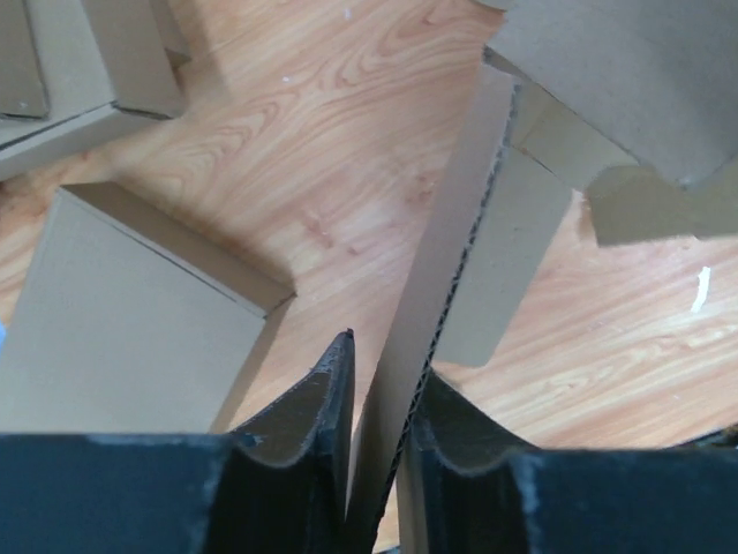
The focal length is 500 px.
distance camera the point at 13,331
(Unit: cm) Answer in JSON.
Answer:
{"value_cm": 40.0}
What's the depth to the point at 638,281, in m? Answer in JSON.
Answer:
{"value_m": 0.364}
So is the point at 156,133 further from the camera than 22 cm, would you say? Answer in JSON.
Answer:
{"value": true}
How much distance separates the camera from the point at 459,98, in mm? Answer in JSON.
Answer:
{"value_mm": 358}
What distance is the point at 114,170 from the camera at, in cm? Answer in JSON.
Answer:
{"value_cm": 42.2}
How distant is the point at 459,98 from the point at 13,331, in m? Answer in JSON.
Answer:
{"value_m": 0.392}
